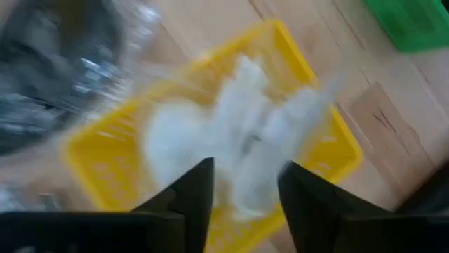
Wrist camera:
Check whether the end effector's approach axis comes within 40 mm of the yellow tray @ 102,154. Nope.
By how much should the gripper move forward to bring its tips level with the yellow tray @ 102,154? Use a full sentence. The fingertips would draw even with the yellow tray @ 102,154 after a forward move of 26 mm.
